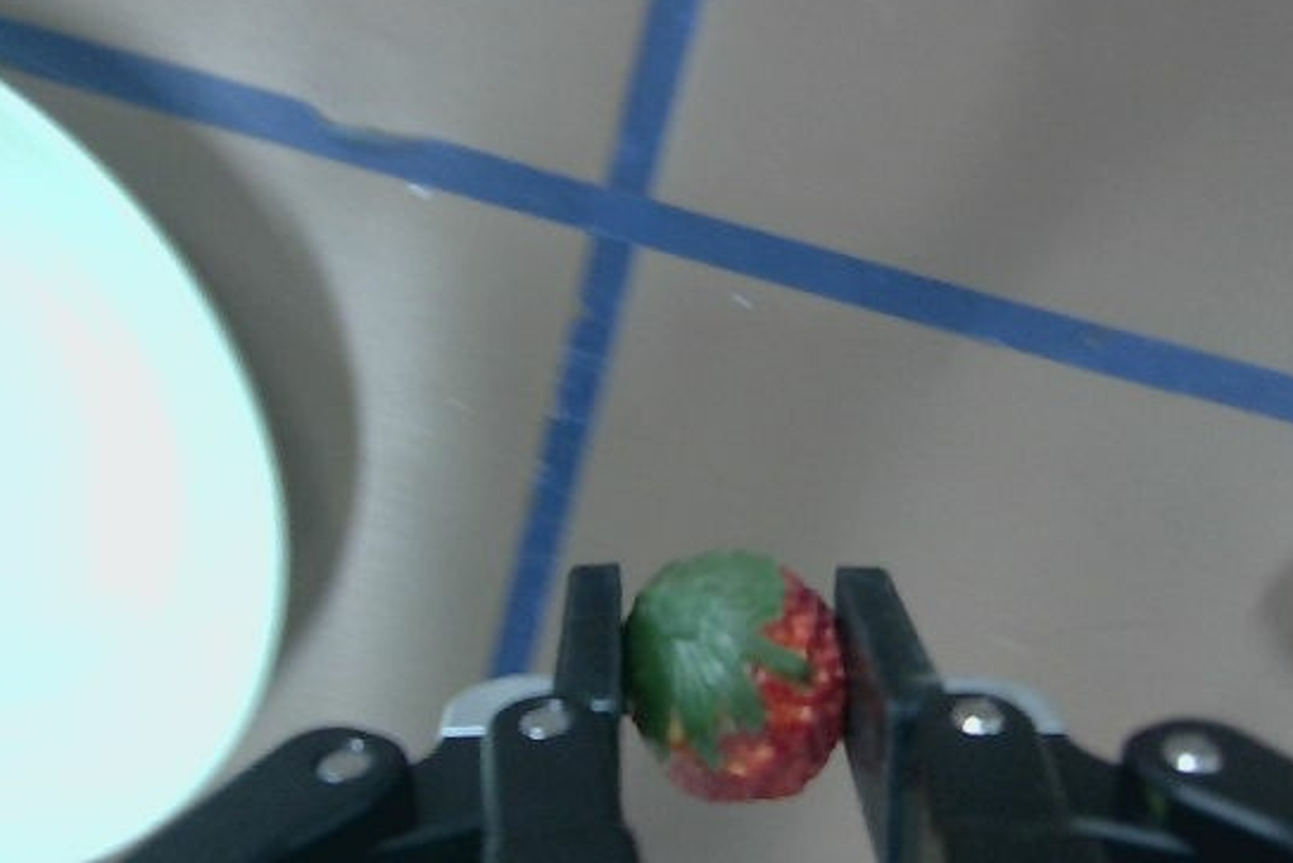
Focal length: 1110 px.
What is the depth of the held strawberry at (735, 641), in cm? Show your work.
True span ≈ 3.1 cm
Edge pixels: (735, 550), (735, 799)
Span in the image = 799 - 550 = 249 px
Depth = focal length · true span / span in the image = 1110 · 3.1 / 249 = 13.8 cm
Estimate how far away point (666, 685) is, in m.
0.138
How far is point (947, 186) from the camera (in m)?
0.208
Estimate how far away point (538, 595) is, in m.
0.238
